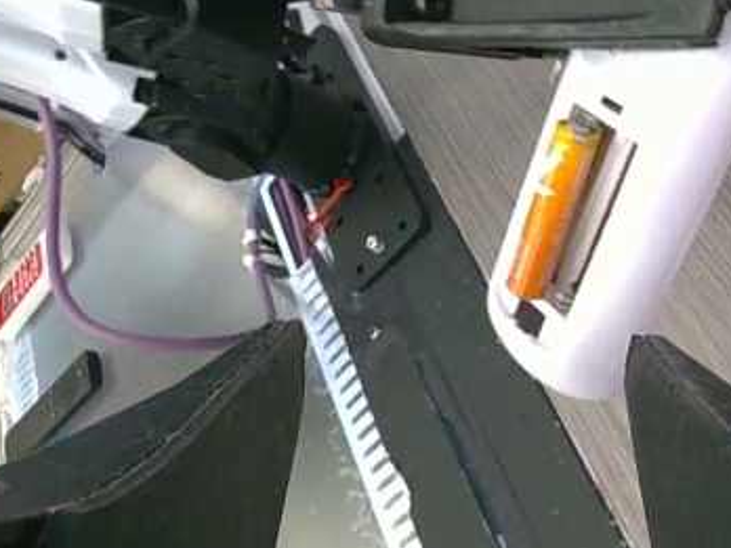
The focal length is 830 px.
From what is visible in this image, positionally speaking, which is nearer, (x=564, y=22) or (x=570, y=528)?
(x=564, y=22)

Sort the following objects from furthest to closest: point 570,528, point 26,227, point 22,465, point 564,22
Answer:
1. point 26,227
2. point 570,528
3. point 564,22
4. point 22,465

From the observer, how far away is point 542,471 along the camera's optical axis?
0.38 m

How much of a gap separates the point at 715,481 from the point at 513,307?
0.11m

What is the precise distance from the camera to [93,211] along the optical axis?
2.604 ft

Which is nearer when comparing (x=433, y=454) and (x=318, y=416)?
(x=433, y=454)

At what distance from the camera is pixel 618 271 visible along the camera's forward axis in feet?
0.56

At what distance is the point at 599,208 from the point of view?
0.565 ft

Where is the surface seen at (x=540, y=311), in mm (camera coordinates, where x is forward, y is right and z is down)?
(191, 41, 9)

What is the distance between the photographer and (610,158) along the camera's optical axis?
0.17 metres

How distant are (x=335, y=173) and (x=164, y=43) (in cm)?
19.9

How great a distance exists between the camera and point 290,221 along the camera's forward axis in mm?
570

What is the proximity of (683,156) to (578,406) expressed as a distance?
9.41 inches

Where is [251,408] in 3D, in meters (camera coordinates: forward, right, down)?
(0.117, -0.015, 0.018)

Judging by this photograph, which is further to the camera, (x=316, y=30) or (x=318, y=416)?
(x=316, y=30)

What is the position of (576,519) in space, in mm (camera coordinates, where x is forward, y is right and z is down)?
(365, 95, 111)

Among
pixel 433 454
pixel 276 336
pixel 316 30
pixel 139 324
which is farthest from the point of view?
pixel 139 324

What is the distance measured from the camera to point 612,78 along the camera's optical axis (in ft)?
0.54

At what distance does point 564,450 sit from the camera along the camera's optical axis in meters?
0.38

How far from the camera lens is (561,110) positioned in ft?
0.58

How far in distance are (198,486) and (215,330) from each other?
0.52m

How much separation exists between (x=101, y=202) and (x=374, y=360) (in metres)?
0.41

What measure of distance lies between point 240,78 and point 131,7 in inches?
2.09
